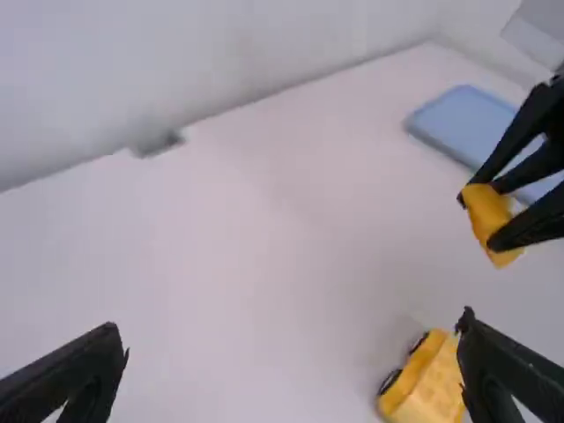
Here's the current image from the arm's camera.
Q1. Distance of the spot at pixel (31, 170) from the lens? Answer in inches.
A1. 15.0

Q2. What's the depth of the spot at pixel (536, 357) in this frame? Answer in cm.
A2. 7.0

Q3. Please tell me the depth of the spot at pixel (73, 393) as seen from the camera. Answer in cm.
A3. 7.4

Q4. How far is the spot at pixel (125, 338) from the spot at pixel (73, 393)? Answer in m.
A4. 0.230

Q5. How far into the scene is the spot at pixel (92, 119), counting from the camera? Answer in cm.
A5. 39.4

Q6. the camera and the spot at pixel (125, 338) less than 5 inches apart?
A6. no

